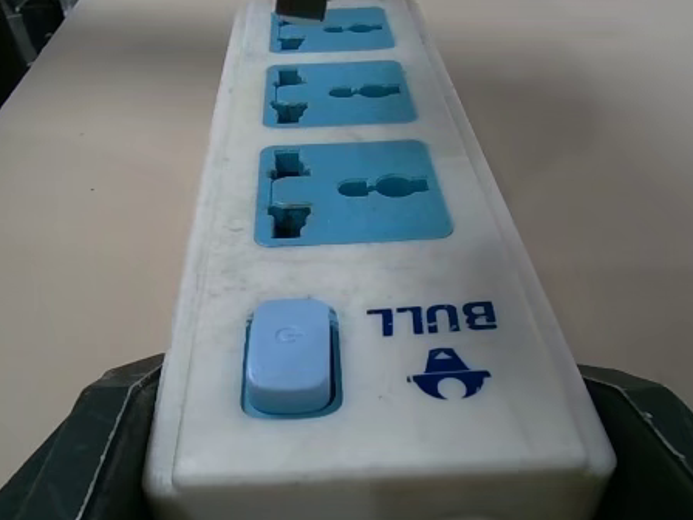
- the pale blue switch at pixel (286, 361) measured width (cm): 1
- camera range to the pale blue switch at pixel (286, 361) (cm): 7
